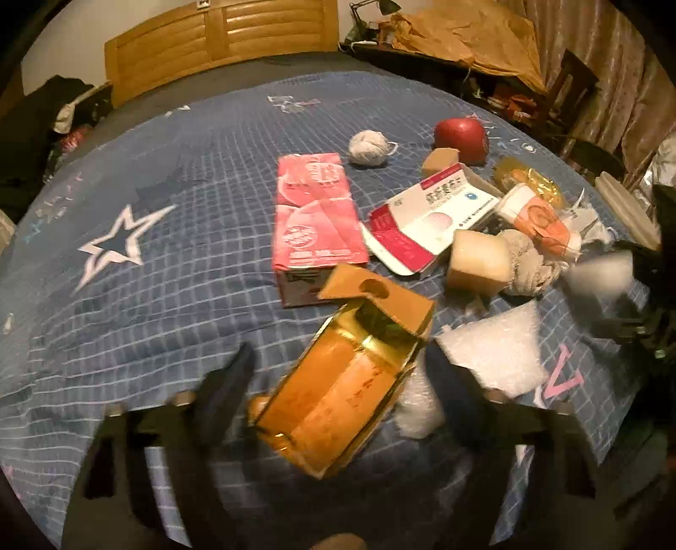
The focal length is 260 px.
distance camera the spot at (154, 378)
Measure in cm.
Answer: 12.4
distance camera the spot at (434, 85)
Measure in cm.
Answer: 105.3
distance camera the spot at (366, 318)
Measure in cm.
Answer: 11.2
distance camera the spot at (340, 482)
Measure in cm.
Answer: 9.6
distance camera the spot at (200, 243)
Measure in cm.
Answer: 19.4
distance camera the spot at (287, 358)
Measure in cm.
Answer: 14.1
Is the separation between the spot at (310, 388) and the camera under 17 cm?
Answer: yes
